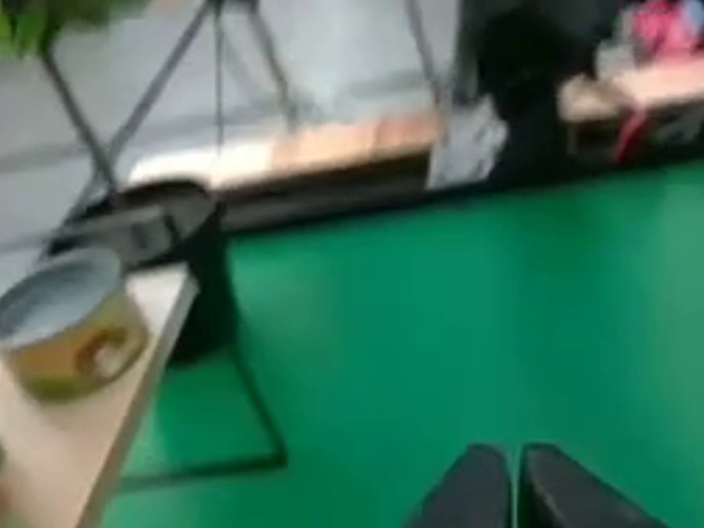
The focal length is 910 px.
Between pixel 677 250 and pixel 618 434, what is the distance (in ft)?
0.55

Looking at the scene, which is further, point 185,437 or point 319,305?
point 319,305

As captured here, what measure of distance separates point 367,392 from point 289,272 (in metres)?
0.17

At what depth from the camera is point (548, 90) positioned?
2.254 ft

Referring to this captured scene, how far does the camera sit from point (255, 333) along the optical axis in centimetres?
65.4

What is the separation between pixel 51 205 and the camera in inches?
116.80

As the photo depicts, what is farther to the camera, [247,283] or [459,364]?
[247,283]

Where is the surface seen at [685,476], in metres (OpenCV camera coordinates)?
(0.170, 0.108, 0.441)

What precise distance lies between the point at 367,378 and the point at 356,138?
318mm

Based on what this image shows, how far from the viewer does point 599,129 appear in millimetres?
715

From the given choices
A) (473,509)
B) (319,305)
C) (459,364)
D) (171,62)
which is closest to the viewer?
(473,509)

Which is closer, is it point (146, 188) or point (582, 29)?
point (582, 29)

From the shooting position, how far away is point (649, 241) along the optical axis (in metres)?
0.61

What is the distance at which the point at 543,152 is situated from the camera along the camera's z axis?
702mm

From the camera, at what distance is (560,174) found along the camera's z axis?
2.308 feet

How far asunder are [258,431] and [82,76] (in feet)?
11.80

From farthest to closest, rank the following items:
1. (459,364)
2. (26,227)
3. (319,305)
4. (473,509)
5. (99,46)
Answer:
(99,46) → (26,227) → (319,305) → (459,364) → (473,509)

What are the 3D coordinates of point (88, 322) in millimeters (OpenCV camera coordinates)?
(-108, 25, 383)

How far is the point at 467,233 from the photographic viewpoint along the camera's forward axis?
678mm

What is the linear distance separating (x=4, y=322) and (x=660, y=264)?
0.40 meters

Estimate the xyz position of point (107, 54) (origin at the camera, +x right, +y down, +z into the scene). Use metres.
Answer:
(-1.033, -0.888, 4.031)

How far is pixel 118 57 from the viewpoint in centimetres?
396.1

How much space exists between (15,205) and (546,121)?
2.65 m
